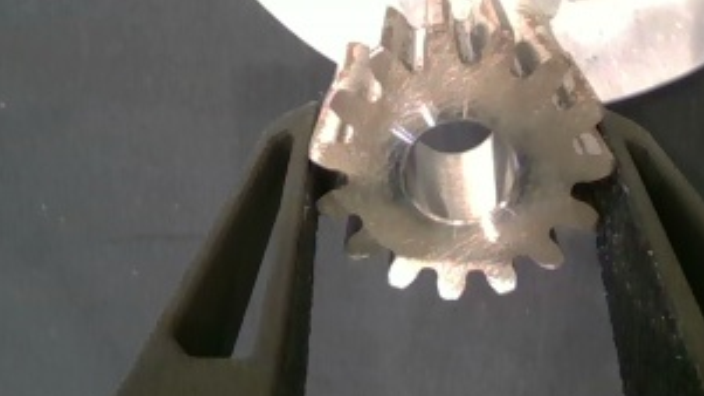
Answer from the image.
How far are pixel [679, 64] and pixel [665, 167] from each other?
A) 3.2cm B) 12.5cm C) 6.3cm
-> C
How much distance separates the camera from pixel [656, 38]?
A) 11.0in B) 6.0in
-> B
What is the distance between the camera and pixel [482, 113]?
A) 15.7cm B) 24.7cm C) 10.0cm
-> C
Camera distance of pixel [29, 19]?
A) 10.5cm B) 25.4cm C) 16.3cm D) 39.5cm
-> C
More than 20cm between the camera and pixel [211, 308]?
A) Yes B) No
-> B
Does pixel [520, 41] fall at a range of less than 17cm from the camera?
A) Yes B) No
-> A
